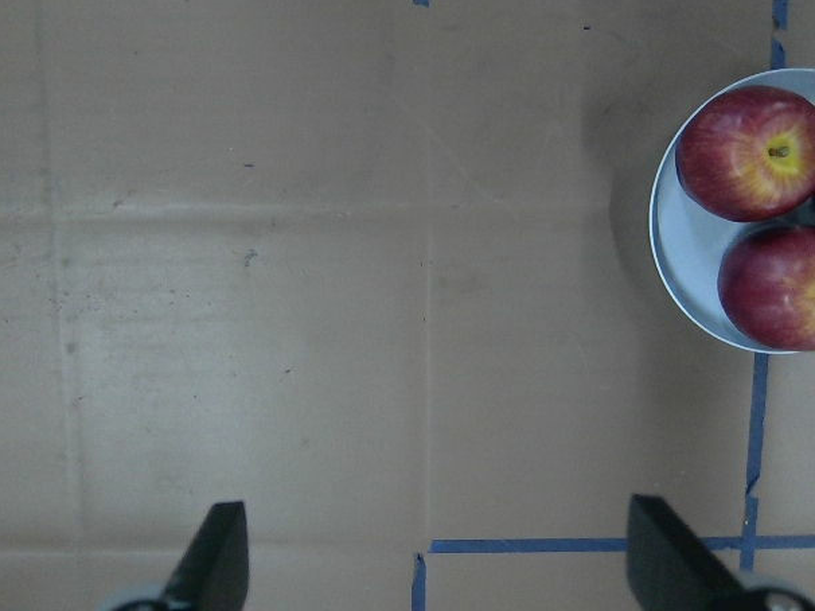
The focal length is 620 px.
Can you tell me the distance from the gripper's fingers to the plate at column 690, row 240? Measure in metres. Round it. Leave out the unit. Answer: 0.33
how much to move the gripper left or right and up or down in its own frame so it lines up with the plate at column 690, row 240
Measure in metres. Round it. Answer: 0.19 right, then 0.06 up
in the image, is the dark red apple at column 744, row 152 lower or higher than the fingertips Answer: higher
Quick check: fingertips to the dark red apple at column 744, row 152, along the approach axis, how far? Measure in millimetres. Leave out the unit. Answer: 204
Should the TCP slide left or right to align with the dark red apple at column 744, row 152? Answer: right
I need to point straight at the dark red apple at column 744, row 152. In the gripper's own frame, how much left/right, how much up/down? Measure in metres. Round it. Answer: 0.19 right, then 0.11 up
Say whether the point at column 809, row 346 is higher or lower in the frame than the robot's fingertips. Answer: higher
